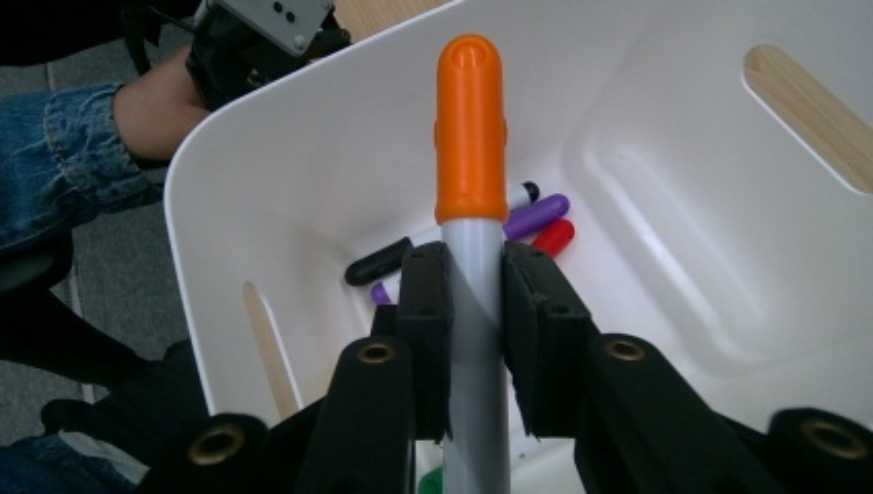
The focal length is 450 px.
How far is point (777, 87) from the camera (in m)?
0.201
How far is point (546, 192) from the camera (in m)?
0.294
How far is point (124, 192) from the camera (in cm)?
30.6
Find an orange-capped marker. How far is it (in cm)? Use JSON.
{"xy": [470, 122], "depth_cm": 10.3}
